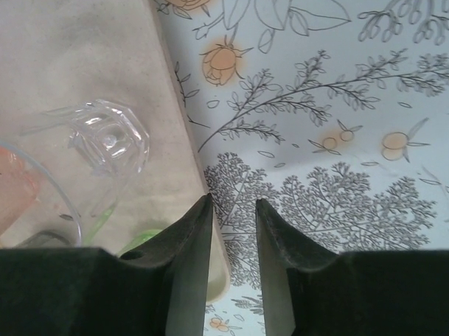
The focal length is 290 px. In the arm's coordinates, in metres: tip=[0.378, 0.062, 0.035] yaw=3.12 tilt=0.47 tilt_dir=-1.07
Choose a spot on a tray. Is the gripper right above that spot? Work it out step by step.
Tray: pixel (89, 57)
Spot straight below the gripper: (244, 182)
Offset right in the image ≈ -0.081 m
Offset up in the image ≈ 0.067 m
Image right, in the arm's axes = (cos(yaw), sin(yaw)) = (cos(3.12), sin(3.12)) = (-1.000, 0.022)
Image up, in the arm's axes = (-sin(yaw), cos(yaw)) = (-0.022, -1.000)
Move = offset right * image right + offset up * image up = -0.081 * (-1.000, 0.022) + 0.067 * (-0.022, -1.000) = (0.080, -0.069) m
Goal = tip + move = (0.378, 0.062) + (0.080, -0.069) = (0.458, -0.007) m
Distance to move = sqrt(0.080^2 + (-0.069)^2) = 0.106 m
Lined up (within 0.02 m)? 0.106 >= 0.02, so no
